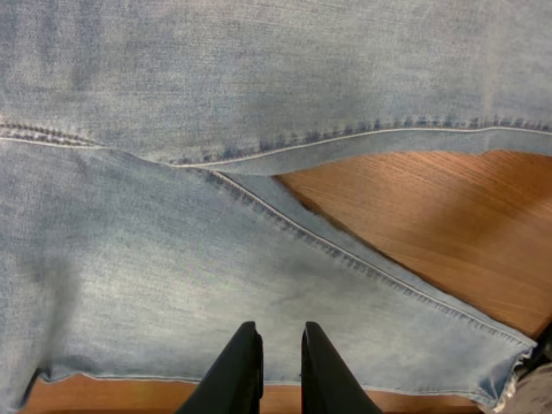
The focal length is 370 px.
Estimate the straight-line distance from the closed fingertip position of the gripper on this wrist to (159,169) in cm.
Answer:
18.6

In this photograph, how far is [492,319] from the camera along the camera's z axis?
0.480 metres

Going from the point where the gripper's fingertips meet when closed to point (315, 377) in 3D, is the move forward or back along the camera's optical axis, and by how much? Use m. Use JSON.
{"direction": "back", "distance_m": 0.028}

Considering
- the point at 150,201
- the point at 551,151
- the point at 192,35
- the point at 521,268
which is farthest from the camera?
the point at 521,268

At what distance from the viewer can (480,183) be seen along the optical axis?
0.348 m

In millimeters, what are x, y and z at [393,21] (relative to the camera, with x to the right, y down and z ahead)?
(79, -124, 247)

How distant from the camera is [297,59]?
0.792ft

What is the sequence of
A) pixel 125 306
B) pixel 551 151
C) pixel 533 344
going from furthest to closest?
1. pixel 533 344
2. pixel 551 151
3. pixel 125 306

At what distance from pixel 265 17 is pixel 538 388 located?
2.216 ft

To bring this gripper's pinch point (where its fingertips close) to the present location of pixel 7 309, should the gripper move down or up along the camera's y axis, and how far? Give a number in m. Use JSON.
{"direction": "down", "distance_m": 0.041}

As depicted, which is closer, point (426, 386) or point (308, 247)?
point (308, 247)

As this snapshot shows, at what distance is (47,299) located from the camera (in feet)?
0.909

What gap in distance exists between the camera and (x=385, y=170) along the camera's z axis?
30.8 cm

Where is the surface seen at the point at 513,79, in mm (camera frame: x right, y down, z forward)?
(195, -104, 299)

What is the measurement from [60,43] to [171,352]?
26.2 cm

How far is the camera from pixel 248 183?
27.7 centimetres

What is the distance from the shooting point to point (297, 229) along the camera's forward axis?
12.24 inches

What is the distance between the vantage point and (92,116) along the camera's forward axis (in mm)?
224

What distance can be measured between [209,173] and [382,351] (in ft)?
1.034

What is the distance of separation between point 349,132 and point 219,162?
0.326 feet

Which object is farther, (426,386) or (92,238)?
(426,386)

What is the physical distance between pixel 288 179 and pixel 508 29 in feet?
0.662

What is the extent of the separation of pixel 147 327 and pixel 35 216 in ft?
0.427

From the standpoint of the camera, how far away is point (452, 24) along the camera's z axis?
0.260 m

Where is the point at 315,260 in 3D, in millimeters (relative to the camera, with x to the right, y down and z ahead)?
(36, 48, 335)

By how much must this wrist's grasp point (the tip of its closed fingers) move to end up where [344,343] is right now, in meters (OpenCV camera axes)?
(0.075, 0.117, 0.315)

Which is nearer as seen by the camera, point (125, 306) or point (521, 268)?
point (125, 306)
